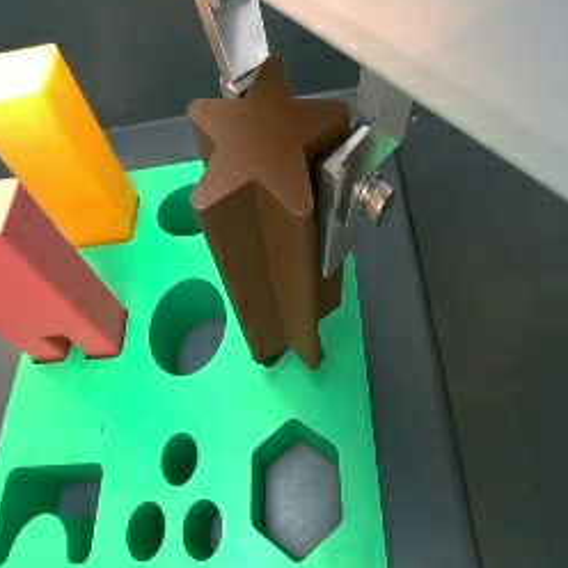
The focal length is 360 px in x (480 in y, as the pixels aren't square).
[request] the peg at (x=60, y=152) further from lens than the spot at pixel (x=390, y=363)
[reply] no
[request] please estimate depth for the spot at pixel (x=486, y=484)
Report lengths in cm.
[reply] About 20.9 cm.
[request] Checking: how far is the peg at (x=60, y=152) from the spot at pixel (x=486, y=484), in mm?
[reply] Looks like 291 mm.
